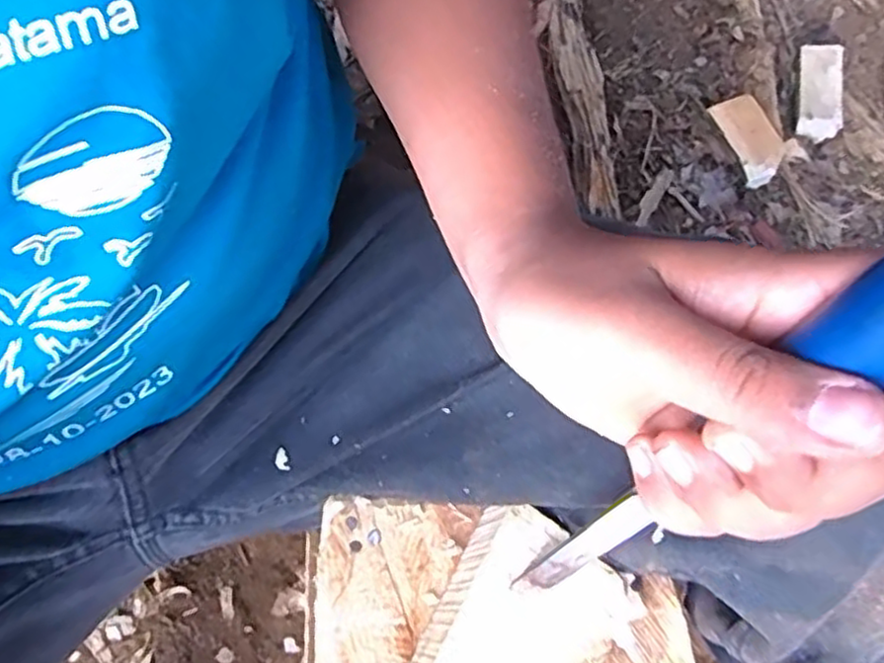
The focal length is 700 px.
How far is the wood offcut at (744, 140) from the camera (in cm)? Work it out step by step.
Endpoints: (725, 100), (768, 182)
Physical size ~ 8.6 cm
Size in pixels = sqrt((768 - 725)**2 + (182 - 100)**2) = 93 px
Depth = focal length * physical size / size in pixels = 700 * 8.6 / 93 = 64.7 cm
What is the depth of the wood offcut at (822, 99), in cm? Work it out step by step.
Endpoints: (821, 44), (819, 143)
Physical size ~ 9.8 cm
Size in pixels = sqrt((821 - 819)**2 + (143 - 44)**2) = 99 px
Depth = focal length * physical size / size in pixels = 700 * 9.8 / 99 = 69.3 cm
